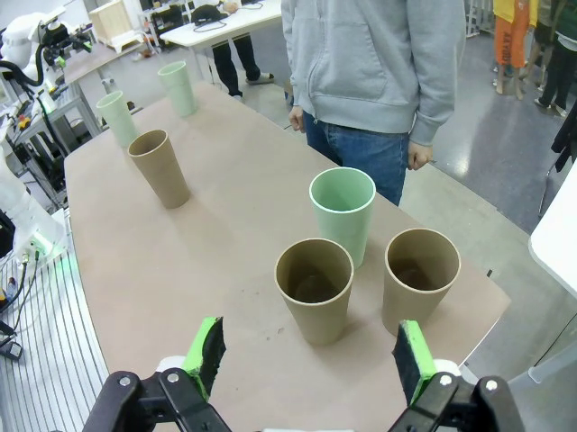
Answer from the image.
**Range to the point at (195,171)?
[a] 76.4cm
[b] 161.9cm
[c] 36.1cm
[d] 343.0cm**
a

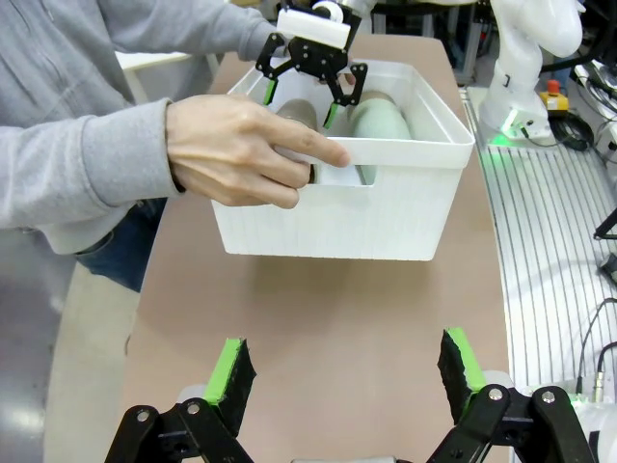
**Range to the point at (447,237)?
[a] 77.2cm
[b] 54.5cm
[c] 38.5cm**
b

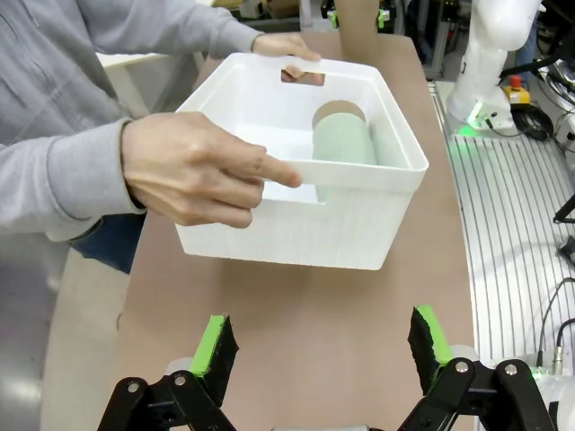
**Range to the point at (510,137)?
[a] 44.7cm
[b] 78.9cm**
b

